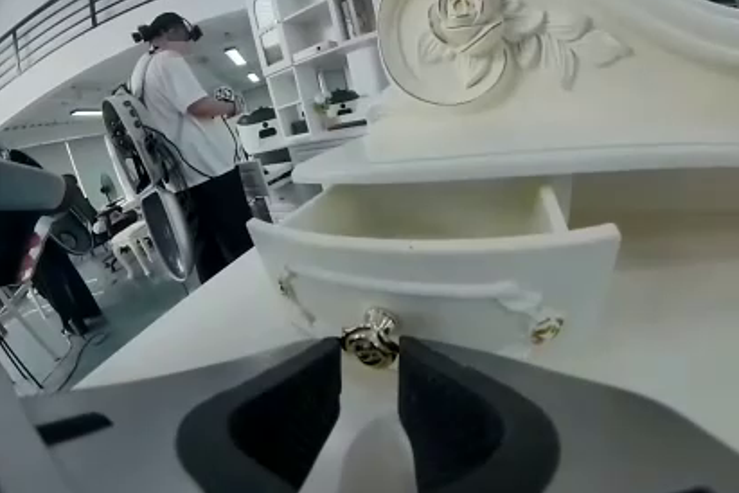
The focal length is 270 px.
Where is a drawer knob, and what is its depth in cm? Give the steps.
Pixel: (371, 340)
Endpoints: (360, 360), (388, 313)
Size in the image = sqrt((388 - 360)^2 + (360 - 313)^2) = 55 px
Real size: about 2.0 cm
Distance from the camera = focal length * real size / size in the image = 270 * 2.0 / 55 = 9.8 cm
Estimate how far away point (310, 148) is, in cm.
156.3
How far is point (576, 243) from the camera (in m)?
0.073
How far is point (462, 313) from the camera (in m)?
0.088
